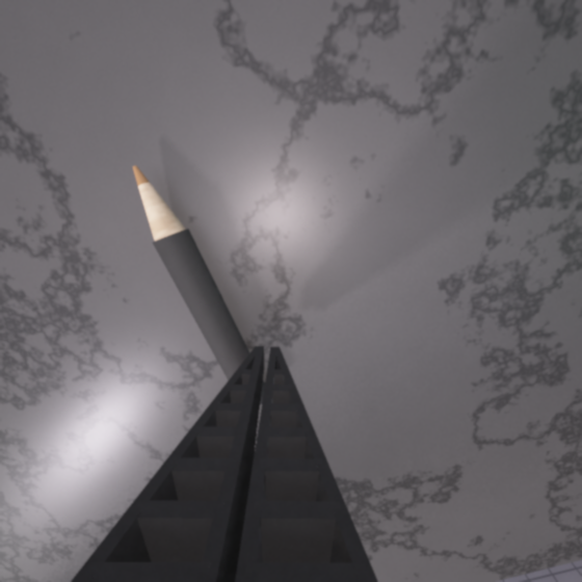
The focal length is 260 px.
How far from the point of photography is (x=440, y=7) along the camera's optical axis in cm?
10.2

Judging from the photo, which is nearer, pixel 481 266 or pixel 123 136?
pixel 123 136

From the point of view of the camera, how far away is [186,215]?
0.129m

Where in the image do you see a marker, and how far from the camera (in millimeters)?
(193, 280), 123 millimeters

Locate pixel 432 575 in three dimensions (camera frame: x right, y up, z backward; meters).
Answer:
(0.129, -0.258, -0.233)

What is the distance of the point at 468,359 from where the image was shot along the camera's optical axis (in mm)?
157

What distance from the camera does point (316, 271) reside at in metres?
0.139

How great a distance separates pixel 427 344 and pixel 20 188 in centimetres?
23.0

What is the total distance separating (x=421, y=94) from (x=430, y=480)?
0.806 ft

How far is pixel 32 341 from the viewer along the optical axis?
6.03 inches

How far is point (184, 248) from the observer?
0.119 meters

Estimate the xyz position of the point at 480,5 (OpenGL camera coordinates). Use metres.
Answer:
(0.075, 0.113, -0.102)

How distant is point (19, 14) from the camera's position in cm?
10.3

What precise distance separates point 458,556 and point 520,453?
0.405 ft

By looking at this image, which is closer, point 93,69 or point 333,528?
point 333,528

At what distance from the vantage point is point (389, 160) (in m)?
0.121

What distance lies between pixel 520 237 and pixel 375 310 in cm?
8.1
